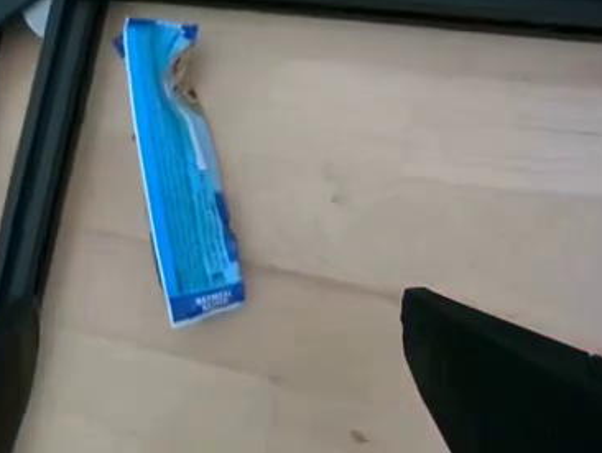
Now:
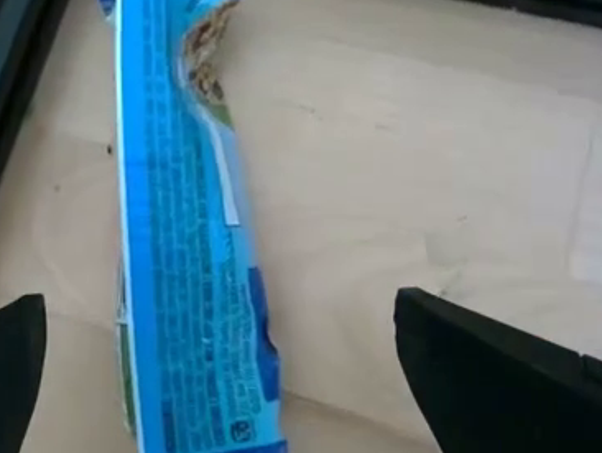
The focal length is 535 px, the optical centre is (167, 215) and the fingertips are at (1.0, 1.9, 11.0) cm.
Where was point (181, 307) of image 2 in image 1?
[179, 216]
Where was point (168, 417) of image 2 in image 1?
[178, 273]
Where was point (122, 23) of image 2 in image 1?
[129, 68]
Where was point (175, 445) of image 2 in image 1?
[183, 287]
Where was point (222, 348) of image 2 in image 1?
[204, 237]
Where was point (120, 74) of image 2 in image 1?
[132, 96]
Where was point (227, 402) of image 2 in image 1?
[209, 264]
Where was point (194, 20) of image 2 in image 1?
[172, 57]
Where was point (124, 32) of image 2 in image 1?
[131, 72]
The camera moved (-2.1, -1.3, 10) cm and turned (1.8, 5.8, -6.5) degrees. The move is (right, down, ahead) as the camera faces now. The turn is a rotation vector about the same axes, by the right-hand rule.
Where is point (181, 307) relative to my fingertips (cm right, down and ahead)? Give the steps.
Match in image 1: (179, 216)
Lens distortion: small
With the camera's turn undone = (179, 216) rotated by (-1.8, -5.8, 6.5) degrees = (124, 231)
Shift in y = 231 − 307 = -76 px
Pixels from centre = 231 − 215 = 16 px
Depth = (focal length × move down − pixels from centre × move ahead) ÷ shift = (535 × (-1.3) − 16 × 10) ÷ (-76) = (-695.5 − 160) ÷ (-76) = -855.5 ÷ (-76) = 11.3 cm
Right of the camera = (x − centre x) × depth ÷ focal length = (181 − 167) × 11.3 ÷ 535 = 0.3 cm
Down from the camera = (y − centre y) × depth ÷ focal length = (307 − 215) × 11.3 ÷ 535 = 1.9 cm
From the fingertips = (right, down, depth) − fingertips = (0.3, 1.9, 11.3) − (1.0, 1.9, 11.0) = (-0.7, 0.0, 0.3) cm
Would closing now pinch that exact spot? yes
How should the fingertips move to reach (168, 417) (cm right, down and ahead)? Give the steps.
Match in image 1: (178, 273)
Lens distortion: small
With the camera's turn undone = (178, 273) rotated by (-1.8, -5.8, 6.5) degrees = (116, 288)
Shift in y = 288 − 417 = -129 px
Pixels from centre = 288 − 215 = 73 px
Depth = (focal length × move down − pixels from centre × move ahead) ÷ shift = (535 × (-1.3) − 73 × 10) ÷ (-129) = (-695.5 − 730) ÷ (-129) = -1425.5 ÷ (-129) = 11.1 cm
Right of the camera = (x − centre x) × depth ÷ focal length = (168 − 167) × 11.1 ÷ 535 = 0.0 cm
Down from the camera = (y − centre y) × depth ÷ focal length = (417 − 215) × 11.1 ÷ 535 = 4.2 cm
From the fingertips = (right, down, depth) − fingertips = (0.0, 4.2, 11.1) − (1.0, 1.9, 11.0) = (-1.0, 2.3, 0.1) cm
Would closing now pinch that exact spot? no
